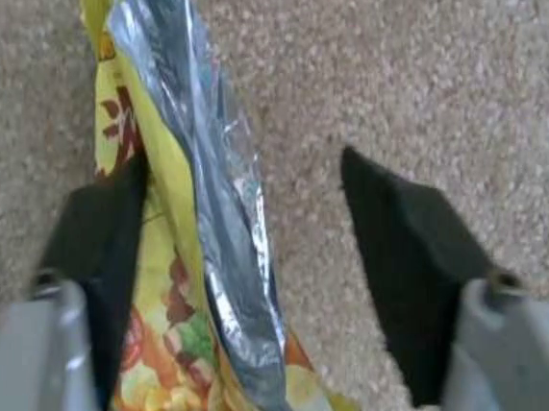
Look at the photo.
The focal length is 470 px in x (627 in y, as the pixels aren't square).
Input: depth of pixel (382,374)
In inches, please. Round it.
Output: ~7 in
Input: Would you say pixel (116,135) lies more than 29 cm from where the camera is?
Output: nope
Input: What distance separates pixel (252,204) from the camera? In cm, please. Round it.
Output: ~12 cm
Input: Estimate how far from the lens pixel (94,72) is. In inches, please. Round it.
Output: ~5 in
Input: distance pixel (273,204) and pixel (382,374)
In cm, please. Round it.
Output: ~6 cm
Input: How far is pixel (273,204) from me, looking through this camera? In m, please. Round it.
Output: ~0.16 m
